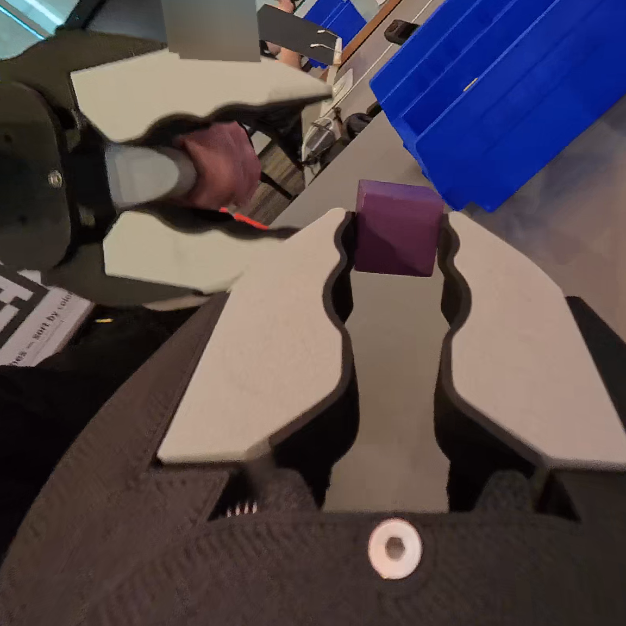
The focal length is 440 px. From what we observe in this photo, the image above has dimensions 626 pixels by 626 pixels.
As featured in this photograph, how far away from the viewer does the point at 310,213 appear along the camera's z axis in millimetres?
678

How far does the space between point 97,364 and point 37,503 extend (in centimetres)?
43.1

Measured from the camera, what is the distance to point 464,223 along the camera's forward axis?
11.1 cm

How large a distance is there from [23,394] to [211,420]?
0.428 metres

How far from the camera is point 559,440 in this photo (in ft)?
0.210

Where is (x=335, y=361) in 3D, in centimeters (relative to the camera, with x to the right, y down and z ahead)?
(0.5, 0.8, 8.1)

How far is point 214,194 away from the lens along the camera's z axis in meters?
0.214

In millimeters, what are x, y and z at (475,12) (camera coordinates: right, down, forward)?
(169, -317, 395)

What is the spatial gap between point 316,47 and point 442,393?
1556mm

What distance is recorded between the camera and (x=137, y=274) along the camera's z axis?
0.603 feet

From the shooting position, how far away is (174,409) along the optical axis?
0.079 meters

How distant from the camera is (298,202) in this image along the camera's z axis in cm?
74.9

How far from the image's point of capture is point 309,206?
27.42 inches

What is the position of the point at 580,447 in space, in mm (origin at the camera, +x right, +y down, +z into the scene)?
(40, 20, 63)

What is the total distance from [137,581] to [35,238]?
17.0 cm

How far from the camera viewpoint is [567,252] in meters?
0.262
